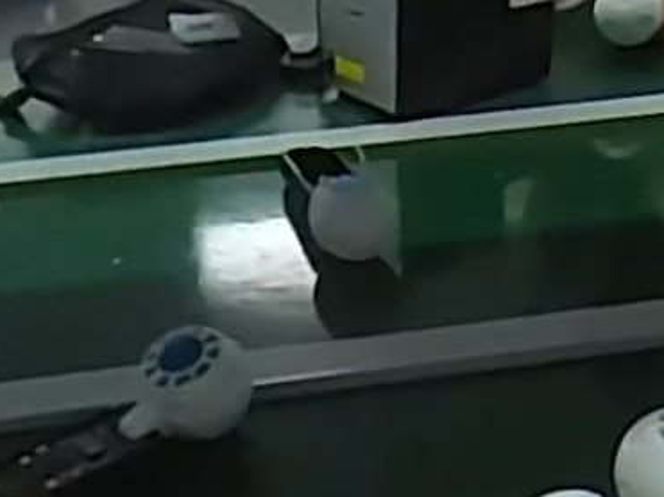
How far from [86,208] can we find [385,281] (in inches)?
11.05

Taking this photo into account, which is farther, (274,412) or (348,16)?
(348,16)

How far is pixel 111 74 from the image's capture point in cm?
118.2

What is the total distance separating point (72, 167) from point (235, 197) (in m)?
0.147

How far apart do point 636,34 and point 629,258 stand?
0.924ft

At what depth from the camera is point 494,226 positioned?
3.928ft

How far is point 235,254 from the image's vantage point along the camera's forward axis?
99.8 cm

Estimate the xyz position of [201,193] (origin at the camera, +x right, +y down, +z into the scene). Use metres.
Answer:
(-0.114, -0.047, 1.082)

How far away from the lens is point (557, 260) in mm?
1334

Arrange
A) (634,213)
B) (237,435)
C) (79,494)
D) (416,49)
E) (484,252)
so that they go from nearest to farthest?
(79,494) < (237,435) < (416,49) < (484,252) < (634,213)

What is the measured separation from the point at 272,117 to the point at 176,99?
0.097 meters

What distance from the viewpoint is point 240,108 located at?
4.074 ft

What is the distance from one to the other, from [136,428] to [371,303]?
0.262 metres

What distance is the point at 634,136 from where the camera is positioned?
1.342m

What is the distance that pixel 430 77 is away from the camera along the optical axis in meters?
1.117

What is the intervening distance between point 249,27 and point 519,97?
11.07 inches

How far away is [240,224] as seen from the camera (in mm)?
1043

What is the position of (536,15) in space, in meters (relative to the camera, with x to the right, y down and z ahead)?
(0.194, -0.221, 1.183)

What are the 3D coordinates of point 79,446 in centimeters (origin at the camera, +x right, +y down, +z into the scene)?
(-13.8, 10.8, 66.9)

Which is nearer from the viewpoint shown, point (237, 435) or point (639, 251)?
point (237, 435)

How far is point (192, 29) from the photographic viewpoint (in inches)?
48.99

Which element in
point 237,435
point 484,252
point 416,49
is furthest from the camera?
point 484,252

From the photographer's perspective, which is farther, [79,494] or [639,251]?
[639,251]
